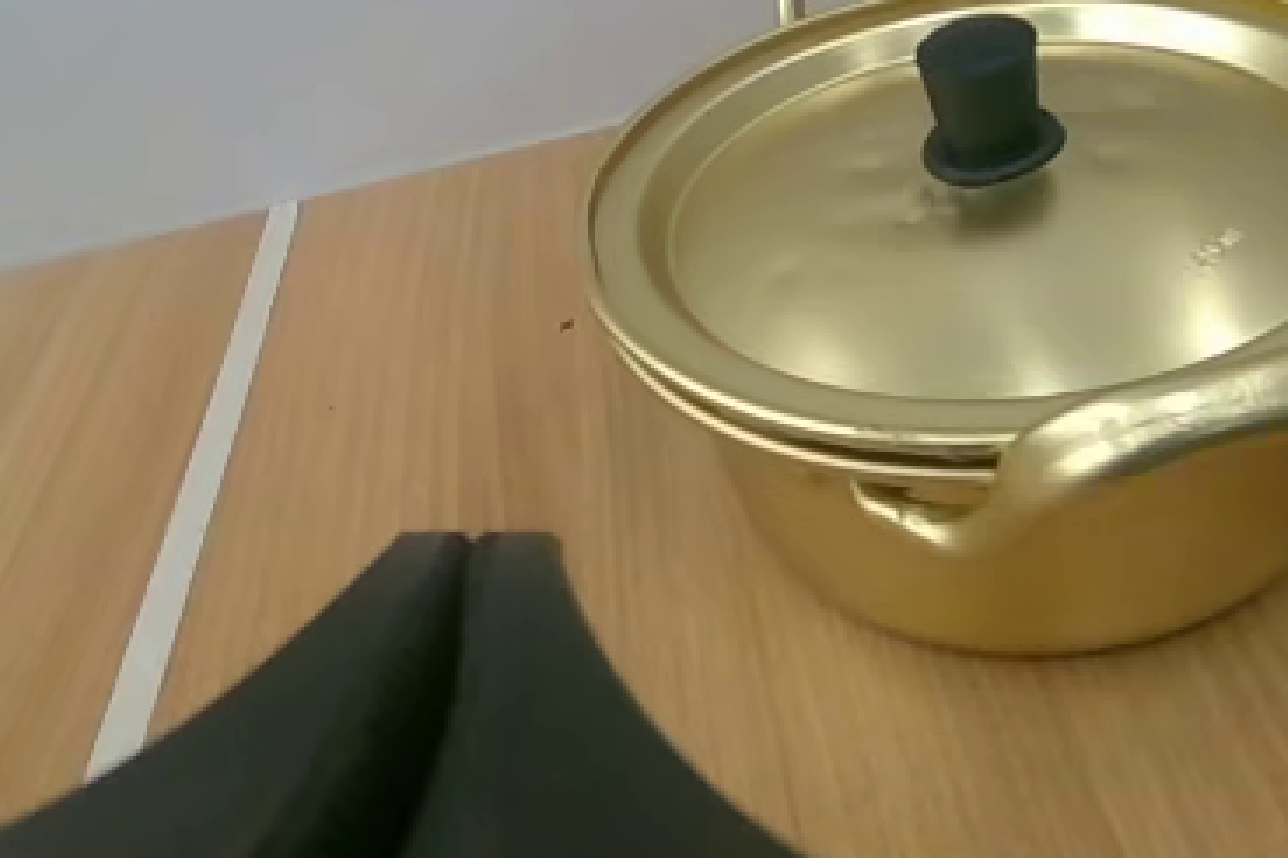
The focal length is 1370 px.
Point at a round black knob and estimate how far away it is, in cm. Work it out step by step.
Position in the image: (995, 131)
Edge pixels: (959, 23), (1004, 181)
Span in pixels = sqrt((1004 - 959)**2 + (181 - 23)**2) = 164 px
Actual span ~ 3.1 cm
Depth = focal length * actual span / span in pixels = 1370 * 3.1 / 164 = 25.9 cm
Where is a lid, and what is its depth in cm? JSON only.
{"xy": [862, 243], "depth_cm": 25.9}
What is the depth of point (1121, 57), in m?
0.30
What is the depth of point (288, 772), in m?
0.07
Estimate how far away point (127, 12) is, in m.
0.46
